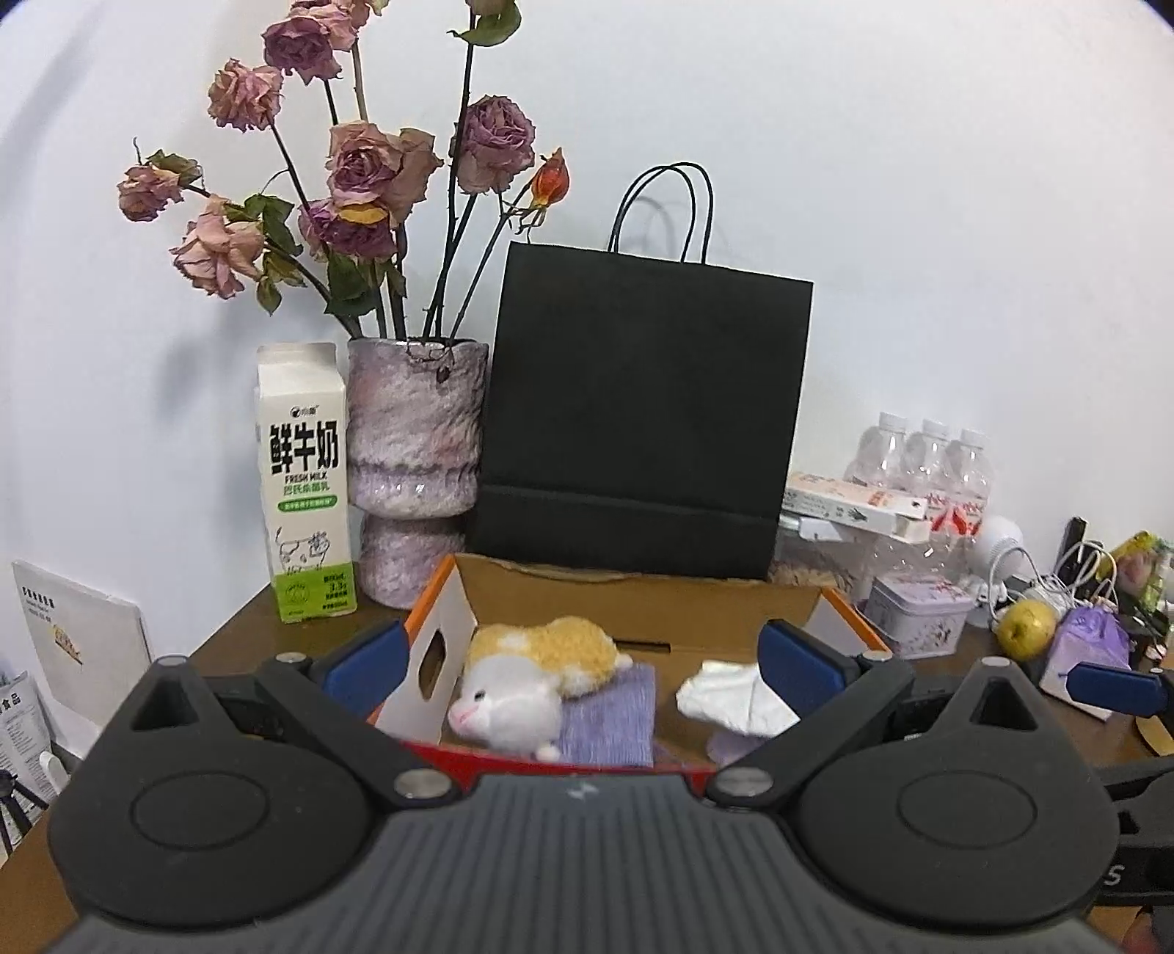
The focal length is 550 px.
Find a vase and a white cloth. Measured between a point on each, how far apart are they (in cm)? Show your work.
Vase: pixel (413, 398), depth ≈ 41.4 cm
White cloth: pixel (731, 697), depth ≈ 30.3 cm
Difference across the image ≈ 29.6 cm
Depth difference = 41.4 - 30.3 = 11.1 cm
Straight-line distance = √(difference across the image² + depth difference²) = √(29.6² + 11.1²) = 31.6 cm
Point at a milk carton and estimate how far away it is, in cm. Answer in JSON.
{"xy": [299, 382], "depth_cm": 38.9}
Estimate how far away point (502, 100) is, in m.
0.31
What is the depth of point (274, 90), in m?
0.30
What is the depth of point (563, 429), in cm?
43.7
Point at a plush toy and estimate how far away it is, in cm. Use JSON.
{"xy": [519, 677], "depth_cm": 29.0}
